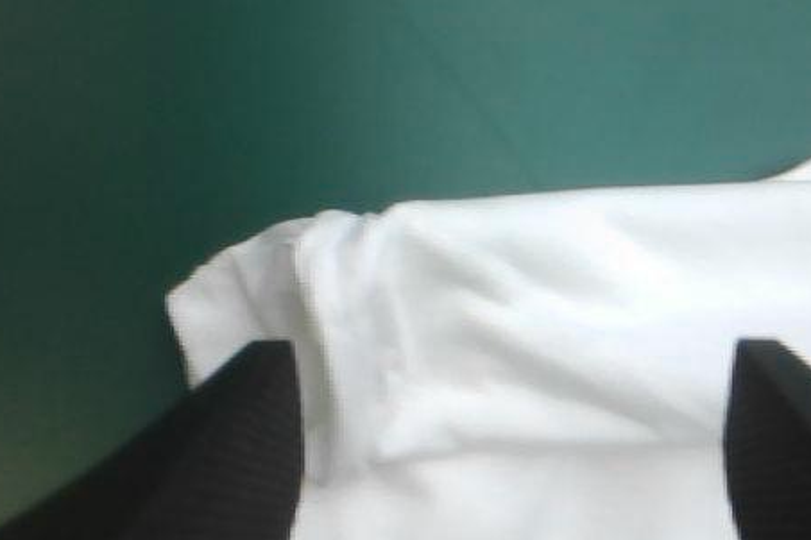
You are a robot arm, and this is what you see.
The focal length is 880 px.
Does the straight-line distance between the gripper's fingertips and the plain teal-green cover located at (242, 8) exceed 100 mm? Yes
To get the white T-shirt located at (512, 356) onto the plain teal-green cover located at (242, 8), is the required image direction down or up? up
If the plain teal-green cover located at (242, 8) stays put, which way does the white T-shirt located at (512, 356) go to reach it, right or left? left
